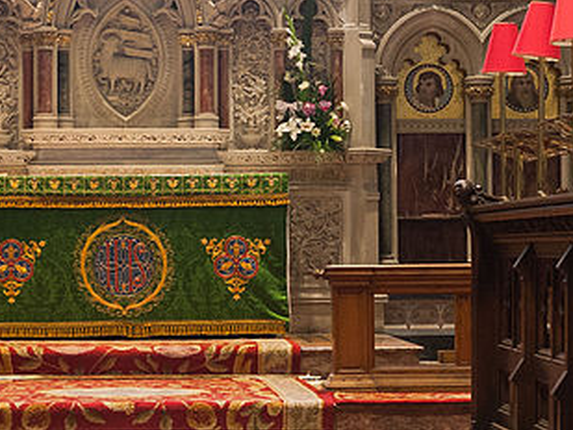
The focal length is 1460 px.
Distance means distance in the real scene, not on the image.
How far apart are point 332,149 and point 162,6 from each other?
169cm

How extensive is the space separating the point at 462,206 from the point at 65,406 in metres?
2.14

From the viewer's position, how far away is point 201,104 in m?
10.4

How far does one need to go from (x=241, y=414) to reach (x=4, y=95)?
13.7 ft

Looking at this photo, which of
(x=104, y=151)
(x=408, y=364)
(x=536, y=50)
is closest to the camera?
(x=536, y=50)

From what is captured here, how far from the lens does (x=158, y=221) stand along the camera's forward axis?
30.3 ft

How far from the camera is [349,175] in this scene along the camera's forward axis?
10109 millimetres

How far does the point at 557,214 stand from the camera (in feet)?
16.5

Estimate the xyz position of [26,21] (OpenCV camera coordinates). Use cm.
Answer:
(-182, -136, 1020)

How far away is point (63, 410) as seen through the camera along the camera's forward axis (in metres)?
6.88

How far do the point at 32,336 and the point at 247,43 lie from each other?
2796 mm

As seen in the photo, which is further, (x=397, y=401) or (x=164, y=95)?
(x=164, y=95)

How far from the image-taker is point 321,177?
1008 centimetres

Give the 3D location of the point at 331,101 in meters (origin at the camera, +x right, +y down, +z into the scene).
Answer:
(0.30, -0.79, 10.20)

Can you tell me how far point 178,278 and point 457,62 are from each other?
3.02 metres

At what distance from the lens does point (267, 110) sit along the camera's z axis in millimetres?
10448

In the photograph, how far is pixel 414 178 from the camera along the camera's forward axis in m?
11.0

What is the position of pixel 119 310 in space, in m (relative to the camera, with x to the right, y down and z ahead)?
(-1.04, 0.59, 9.05)

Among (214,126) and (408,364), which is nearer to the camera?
(408,364)

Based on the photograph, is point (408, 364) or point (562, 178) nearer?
point (408, 364)

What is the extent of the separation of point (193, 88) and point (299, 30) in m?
0.84

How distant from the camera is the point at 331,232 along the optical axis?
10.0 m

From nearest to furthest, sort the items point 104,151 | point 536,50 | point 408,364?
point 536,50
point 408,364
point 104,151
